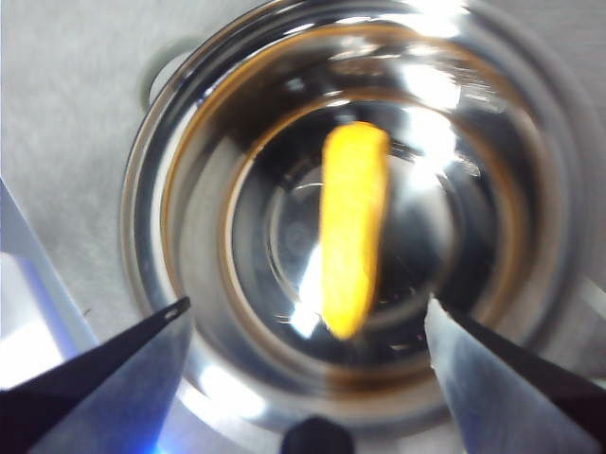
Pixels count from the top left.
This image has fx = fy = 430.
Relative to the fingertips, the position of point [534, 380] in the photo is lower.
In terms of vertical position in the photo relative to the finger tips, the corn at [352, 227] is further up.
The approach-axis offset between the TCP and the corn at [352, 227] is 111 mm.
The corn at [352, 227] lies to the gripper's right.
